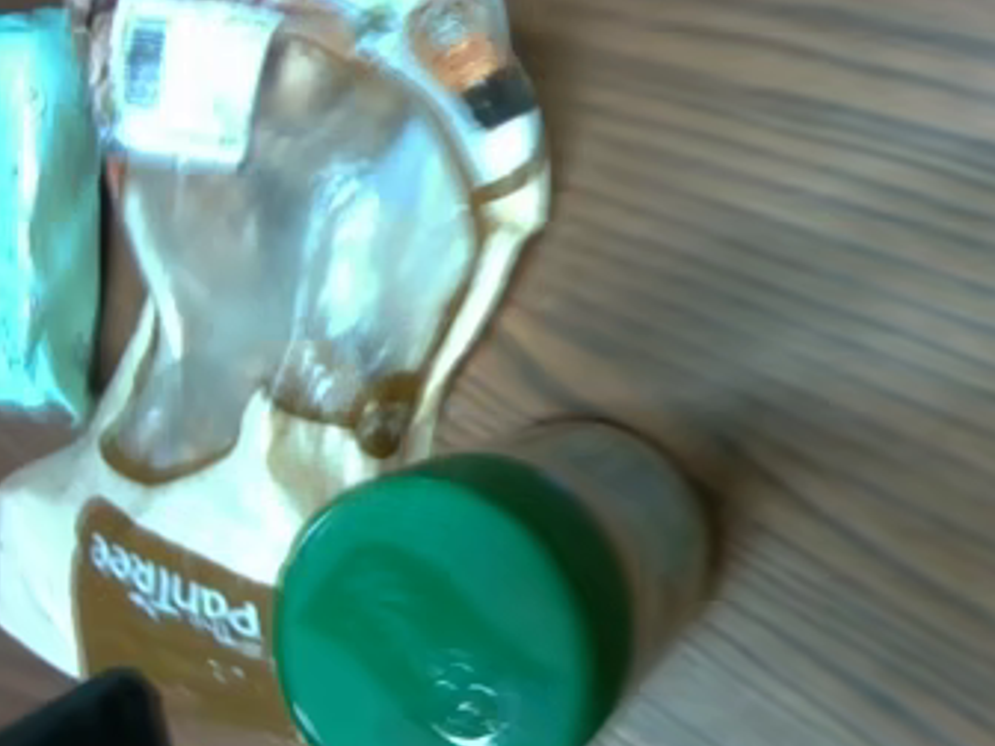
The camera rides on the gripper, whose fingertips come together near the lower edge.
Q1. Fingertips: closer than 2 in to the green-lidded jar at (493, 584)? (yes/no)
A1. no

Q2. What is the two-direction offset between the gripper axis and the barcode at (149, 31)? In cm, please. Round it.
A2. 12 left / 5 up

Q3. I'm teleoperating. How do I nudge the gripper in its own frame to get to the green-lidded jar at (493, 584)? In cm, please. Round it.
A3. 2 left / 3 down / 6 forward

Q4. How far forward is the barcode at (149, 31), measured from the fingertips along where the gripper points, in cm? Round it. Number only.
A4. 19

